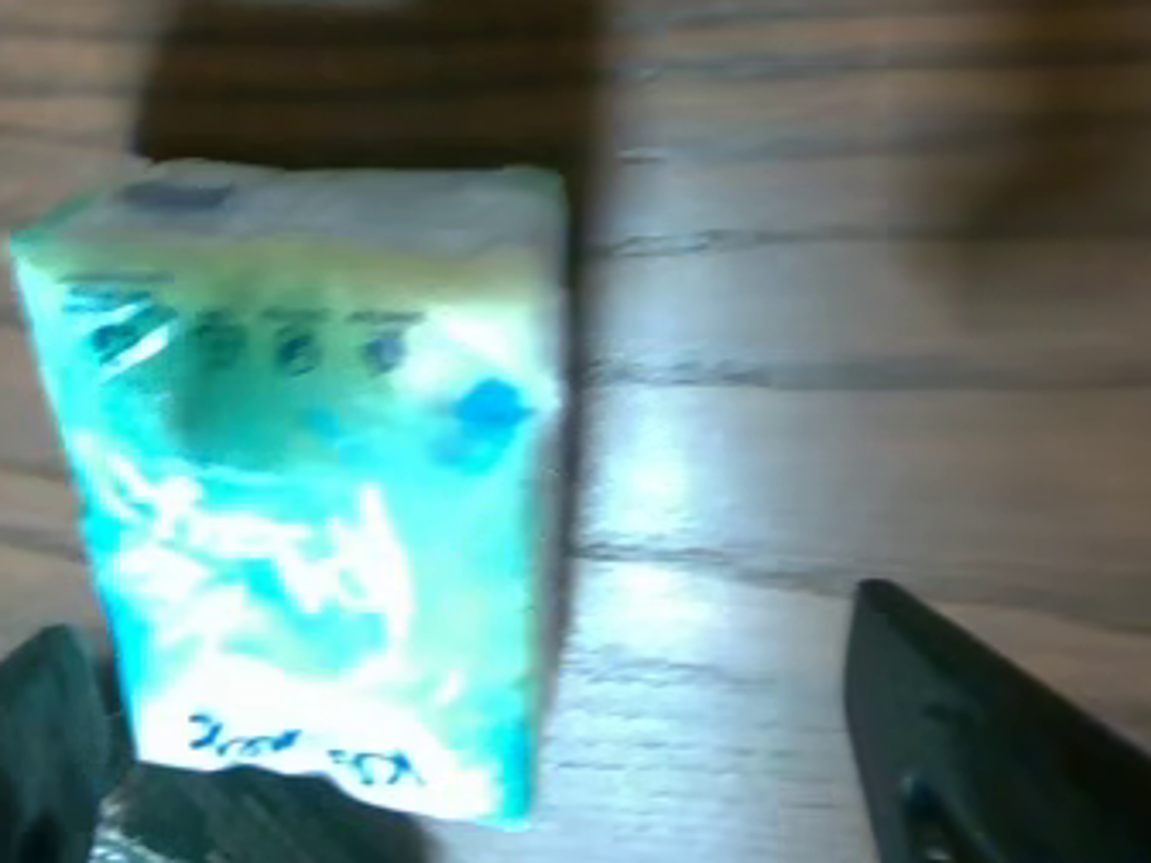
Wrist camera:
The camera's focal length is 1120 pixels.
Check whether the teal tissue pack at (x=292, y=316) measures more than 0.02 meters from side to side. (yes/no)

yes

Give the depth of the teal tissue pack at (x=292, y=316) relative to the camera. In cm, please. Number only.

9.6

